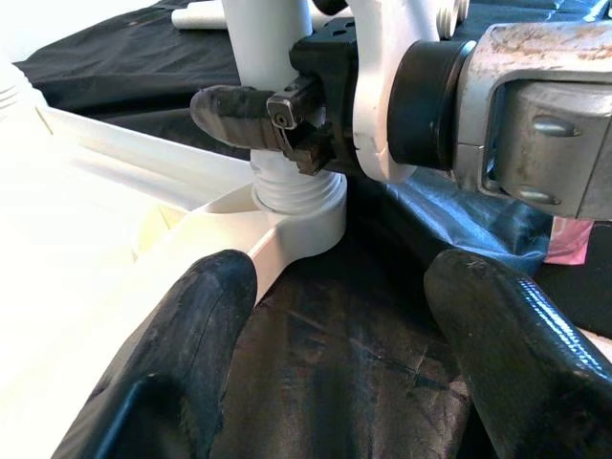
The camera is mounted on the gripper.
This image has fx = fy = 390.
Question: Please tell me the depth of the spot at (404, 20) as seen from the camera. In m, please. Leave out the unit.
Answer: 0.120

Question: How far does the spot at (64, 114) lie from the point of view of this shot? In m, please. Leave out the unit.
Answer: 0.298

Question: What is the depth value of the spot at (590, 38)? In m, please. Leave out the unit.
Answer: 0.097

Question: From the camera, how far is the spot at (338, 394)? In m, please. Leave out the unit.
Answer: 0.153

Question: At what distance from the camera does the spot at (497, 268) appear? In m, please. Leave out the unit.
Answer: 0.077

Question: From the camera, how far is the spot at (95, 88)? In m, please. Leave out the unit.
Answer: 0.382

